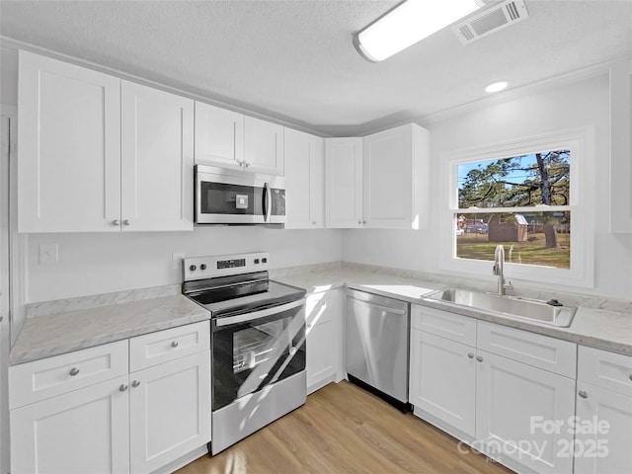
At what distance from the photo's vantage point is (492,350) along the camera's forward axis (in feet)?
5.76

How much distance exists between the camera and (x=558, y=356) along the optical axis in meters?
1.51

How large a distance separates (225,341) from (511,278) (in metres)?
2.14

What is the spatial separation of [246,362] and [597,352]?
1.94m

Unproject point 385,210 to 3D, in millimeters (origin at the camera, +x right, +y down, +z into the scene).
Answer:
(639, -240, 2654)

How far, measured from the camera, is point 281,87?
6.81 ft

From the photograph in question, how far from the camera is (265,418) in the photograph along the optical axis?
2051 mm

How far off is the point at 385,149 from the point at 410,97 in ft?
1.64

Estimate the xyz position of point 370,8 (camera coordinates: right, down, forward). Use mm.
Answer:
(246, -1027, 1300)

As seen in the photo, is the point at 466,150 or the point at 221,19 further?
the point at 466,150

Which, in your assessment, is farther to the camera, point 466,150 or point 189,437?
point 466,150

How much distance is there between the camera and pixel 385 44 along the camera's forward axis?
1.47 m

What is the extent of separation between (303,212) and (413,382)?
1636 millimetres

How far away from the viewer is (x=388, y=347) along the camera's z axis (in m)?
2.30

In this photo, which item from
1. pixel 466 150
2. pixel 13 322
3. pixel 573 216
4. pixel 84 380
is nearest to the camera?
pixel 84 380

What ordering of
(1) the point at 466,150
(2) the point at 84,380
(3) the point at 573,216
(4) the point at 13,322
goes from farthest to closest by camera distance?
(1) the point at 466,150, (3) the point at 573,216, (4) the point at 13,322, (2) the point at 84,380

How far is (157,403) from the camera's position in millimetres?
1599

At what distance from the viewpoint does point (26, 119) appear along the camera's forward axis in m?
1.40

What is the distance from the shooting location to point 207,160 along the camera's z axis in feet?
6.61

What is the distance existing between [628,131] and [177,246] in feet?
9.31

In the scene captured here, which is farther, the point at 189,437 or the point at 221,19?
the point at 189,437

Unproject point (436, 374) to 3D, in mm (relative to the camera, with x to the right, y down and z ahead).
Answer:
(855, 974, 2045)

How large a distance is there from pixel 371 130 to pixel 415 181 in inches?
36.4
